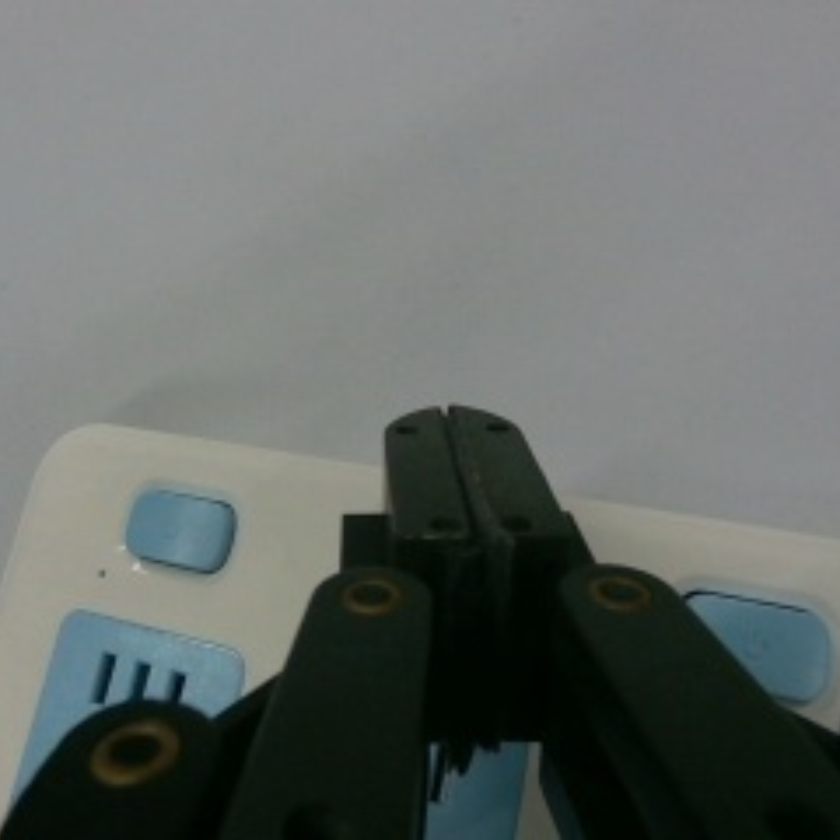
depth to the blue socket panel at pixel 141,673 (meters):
0.119
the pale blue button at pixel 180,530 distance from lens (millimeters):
122
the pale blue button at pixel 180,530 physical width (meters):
0.012
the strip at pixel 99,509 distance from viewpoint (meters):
0.129
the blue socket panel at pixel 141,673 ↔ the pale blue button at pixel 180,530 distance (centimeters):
2.3
